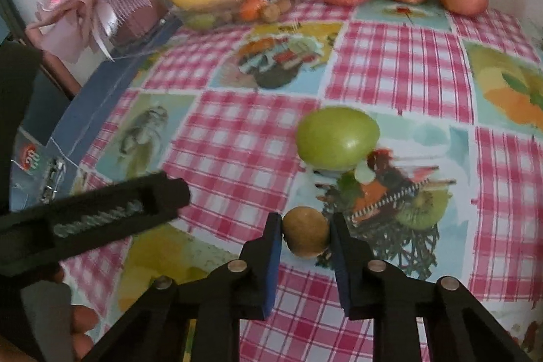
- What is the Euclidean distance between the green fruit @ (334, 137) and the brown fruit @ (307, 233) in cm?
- 6 cm.
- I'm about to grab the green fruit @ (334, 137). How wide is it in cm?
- 5 cm.
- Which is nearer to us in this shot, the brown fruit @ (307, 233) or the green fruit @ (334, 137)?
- The brown fruit.
